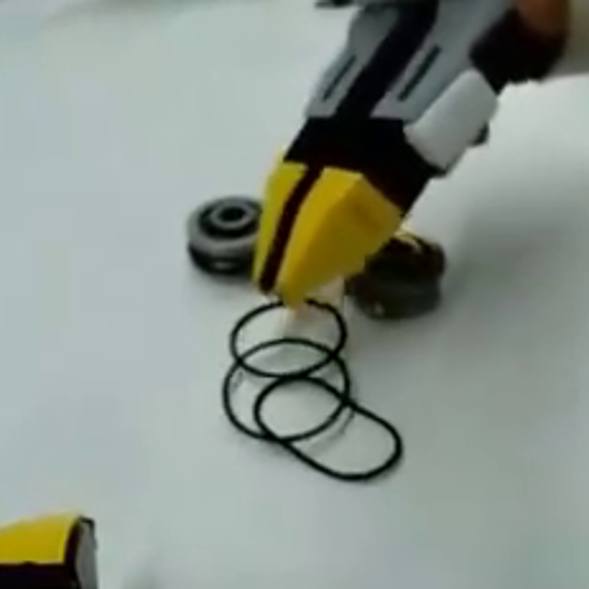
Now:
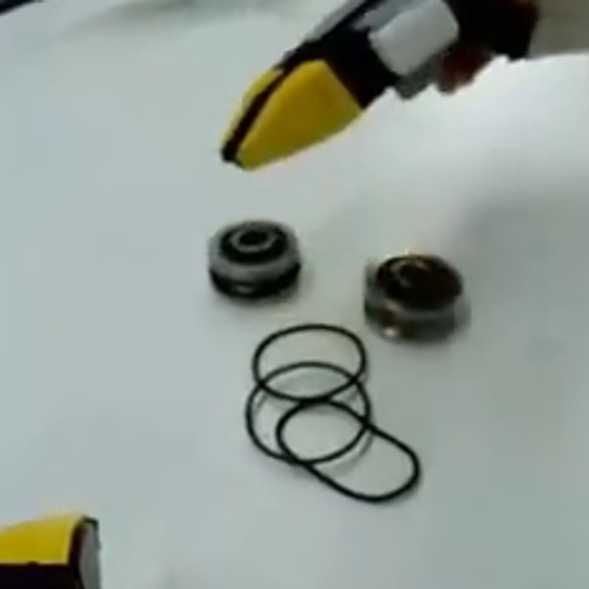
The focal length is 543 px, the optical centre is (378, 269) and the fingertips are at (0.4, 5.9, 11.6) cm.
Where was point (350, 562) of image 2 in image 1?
[333, 543]
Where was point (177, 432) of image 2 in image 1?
[159, 415]
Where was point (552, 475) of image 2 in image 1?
[539, 454]
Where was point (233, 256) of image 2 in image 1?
[212, 232]
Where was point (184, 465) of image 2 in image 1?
[163, 445]
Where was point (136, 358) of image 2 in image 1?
[115, 338]
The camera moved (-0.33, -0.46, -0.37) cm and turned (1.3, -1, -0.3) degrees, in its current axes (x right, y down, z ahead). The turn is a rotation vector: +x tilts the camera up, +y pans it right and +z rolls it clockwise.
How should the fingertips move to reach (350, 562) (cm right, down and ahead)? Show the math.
In image 1: (333, 543)
Lens distortion: too large to triangulate
Estimated depth ≈ 14.5 cm
Right of the camera ≈ -0.8 cm
Down from the camera ≈ 8.7 cm
Offset = (right, down, depth) - fingertips = (-0.8, 8.7, 14.5) - (0.4, 5.9, 11.6) = (-1.2, 2.8, 2.9) cm
Between the fingers? no
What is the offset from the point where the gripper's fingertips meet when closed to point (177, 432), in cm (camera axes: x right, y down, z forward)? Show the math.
In image 1: (159, 415)
Lens distortion: too large to triangulate
Estimated depth ≈ 17.6 cm
Right of the camera ≈ -7.1 cm
Down from the camera ≈ 5.7 cm
Offset = (right, down, depth) - fingertips = (-7.1, 5.7, 17.6) - (0.4, 5.9, 11.6) = (-7.5, -0.2, 6.0) cm
Between the fingers? no
